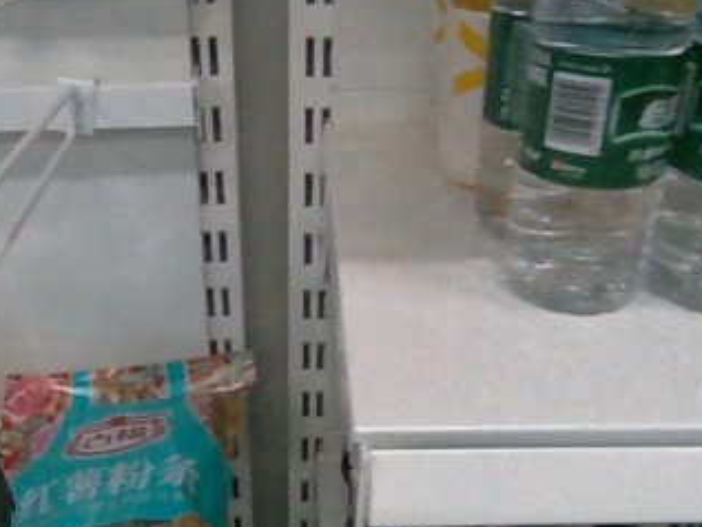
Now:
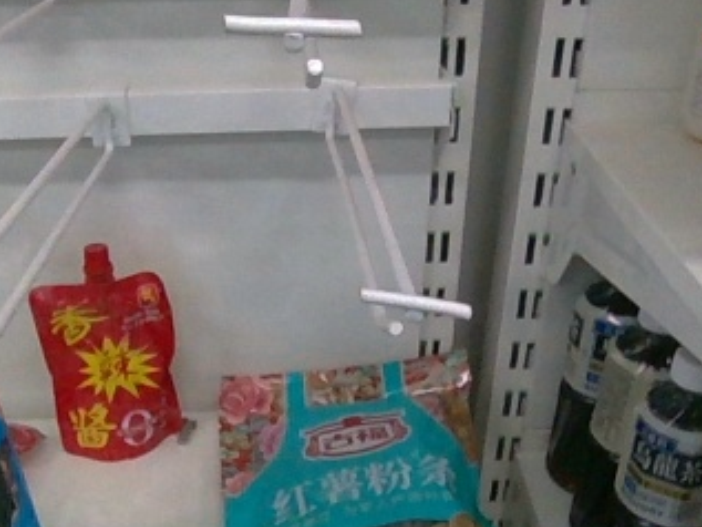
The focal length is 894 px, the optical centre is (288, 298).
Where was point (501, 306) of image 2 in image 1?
[289, 306]
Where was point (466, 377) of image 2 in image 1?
[250, 377]
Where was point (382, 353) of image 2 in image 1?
[172, 352]
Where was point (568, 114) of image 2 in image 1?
[326, 113]
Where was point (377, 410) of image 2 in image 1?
[146, 410]
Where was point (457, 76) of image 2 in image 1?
[212, 75]
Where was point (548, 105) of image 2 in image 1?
[305, 104]
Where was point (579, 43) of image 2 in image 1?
[329, 41]
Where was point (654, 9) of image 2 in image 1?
[402, 9]
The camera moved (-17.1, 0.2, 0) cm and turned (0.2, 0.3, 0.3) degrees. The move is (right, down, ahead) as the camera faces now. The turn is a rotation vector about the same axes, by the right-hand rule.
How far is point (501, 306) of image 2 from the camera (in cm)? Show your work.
Match in image 1: (289, 306)
Lens distortion: small
Without the rotation = (289, 306) rotated by (-0.2, -0.3, -0.3) degrees = (284, 309)
Disparity in x = 284 - 501 = -217 px
Pixels from centre = 284 - 288 = -4 px
Depth = (focal length × move right - pixels from centre × move ahead) / disparity = (894 × (-17.1) - (-4) × 0) / (-217) = (-15287.4 - 0) / (-217) = -15287.4 / (-217) = 70.4 cm
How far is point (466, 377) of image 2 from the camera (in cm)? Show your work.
Match in image 1: (250, 377)
Lens distortion: small
Without the rotation = (250, 377) rotated by (-0.2, -0.3, -0.3) degrees = (246, 380)
Disparity in x = 246 - 466 = -220 px
Pixels from centre = 246 - 288 = -42 px
Depth = (focal length × move right - pixels from centre × move ahead) / disparity = (894 × (-17.1) - (-42) × 0) / (-220) = (-15287.4 - 0) / (-220) = -15287.4 / (-220) = 69.5 cm
